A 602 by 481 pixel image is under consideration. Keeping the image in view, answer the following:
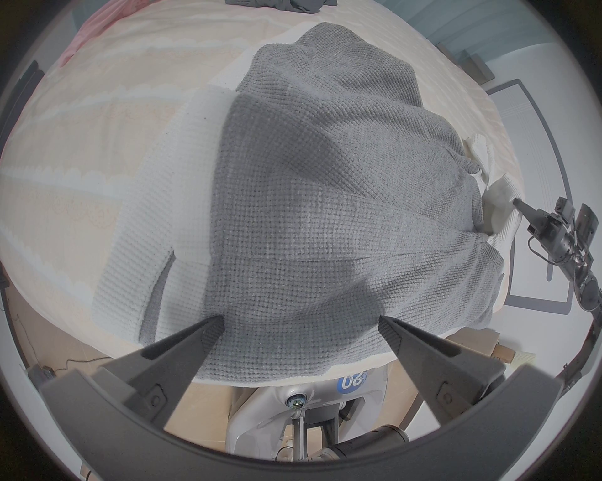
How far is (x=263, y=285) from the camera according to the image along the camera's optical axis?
8.8 cm

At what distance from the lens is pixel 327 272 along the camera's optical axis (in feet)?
0.32

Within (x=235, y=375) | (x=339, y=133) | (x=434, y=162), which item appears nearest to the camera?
(x=235, y=375)

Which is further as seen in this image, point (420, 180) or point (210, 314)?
point (420, 180)

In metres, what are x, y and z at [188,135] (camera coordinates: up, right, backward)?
(0.056, -0.060, -0.067)

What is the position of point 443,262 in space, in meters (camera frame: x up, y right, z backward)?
(-0.023, 0.147, -0.130)

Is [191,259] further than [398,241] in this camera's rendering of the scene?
No

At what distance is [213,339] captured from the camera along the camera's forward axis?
0.249 ft

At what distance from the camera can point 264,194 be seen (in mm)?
83

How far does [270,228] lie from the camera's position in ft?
0.28

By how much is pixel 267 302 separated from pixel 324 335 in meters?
0.04

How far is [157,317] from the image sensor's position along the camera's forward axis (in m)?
0.07

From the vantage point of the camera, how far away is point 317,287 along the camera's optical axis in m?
0.09

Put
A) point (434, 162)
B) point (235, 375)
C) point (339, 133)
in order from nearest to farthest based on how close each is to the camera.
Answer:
point (235, 375) → point (339, 133) → point (434, 162)

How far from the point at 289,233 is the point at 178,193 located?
6.5 cm

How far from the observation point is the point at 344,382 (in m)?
0.32

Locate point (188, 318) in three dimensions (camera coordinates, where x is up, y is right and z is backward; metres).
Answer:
(-0.044, -0.063, -0.075)

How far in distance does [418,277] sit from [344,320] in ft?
0.26

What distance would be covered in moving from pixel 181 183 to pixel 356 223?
106 mm

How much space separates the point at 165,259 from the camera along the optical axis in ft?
0.25

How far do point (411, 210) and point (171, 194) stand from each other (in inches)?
7.53

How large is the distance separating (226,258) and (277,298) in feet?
0.12
